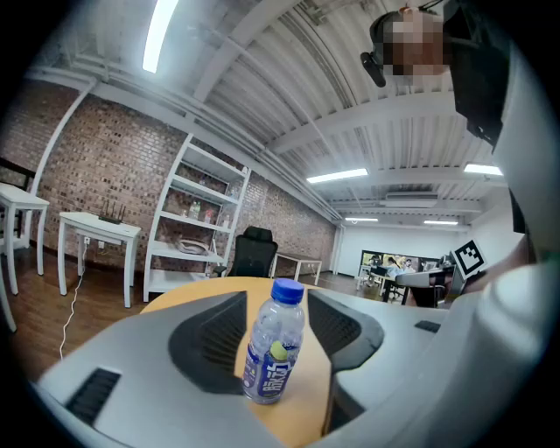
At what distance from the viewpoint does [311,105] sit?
4.656ft

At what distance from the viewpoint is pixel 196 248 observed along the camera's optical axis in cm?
136.2

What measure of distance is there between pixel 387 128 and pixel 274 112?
1686 millimetres

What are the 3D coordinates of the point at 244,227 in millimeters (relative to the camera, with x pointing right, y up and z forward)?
(-635, -79, 2465)

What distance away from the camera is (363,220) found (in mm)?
4190

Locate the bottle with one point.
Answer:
(274, 346)

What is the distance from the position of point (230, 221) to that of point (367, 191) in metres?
3.57

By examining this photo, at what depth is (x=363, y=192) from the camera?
3.38 m

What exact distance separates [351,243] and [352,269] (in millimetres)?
1067

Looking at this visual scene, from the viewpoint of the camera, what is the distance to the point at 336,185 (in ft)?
9.93

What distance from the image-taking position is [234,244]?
7.619ft

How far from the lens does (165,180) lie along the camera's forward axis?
57.58 inches

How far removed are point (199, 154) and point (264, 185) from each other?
62.49 inches

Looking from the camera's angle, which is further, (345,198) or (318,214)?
(318,214)

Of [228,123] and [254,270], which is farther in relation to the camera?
[228,123]

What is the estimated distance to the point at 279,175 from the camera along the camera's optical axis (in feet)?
9.81

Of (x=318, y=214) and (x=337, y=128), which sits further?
(x=318, y=214)

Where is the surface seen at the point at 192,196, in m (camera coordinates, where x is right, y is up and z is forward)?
(-1.277, 0.395, 1.747)
